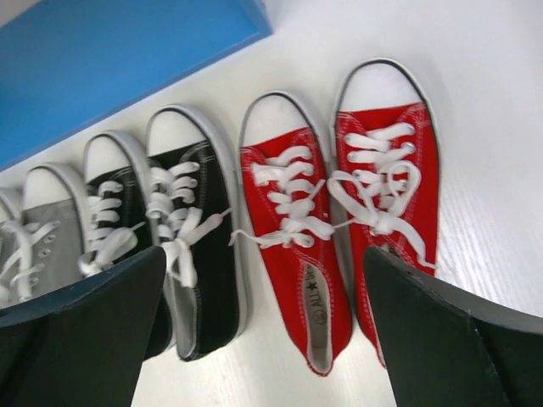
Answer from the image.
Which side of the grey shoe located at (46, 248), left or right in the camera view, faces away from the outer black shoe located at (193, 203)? Left
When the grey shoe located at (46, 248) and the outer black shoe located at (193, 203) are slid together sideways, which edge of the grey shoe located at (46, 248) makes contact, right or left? Right
